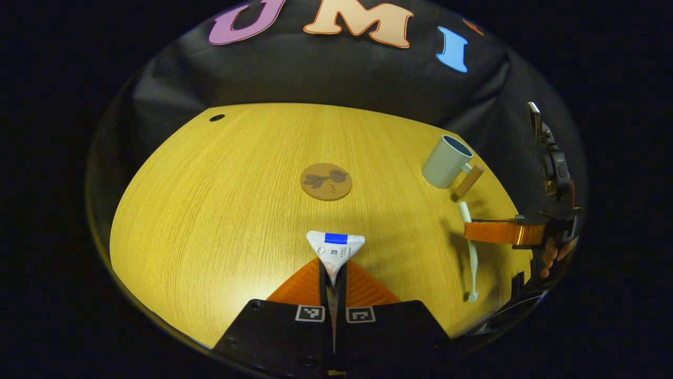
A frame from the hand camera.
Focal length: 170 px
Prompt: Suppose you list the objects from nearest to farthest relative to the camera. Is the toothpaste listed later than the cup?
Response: No.

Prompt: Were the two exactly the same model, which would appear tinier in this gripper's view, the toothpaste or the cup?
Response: The cup.

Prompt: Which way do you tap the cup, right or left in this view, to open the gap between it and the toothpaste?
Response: Right.

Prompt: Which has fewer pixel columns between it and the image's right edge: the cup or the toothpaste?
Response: The cup.

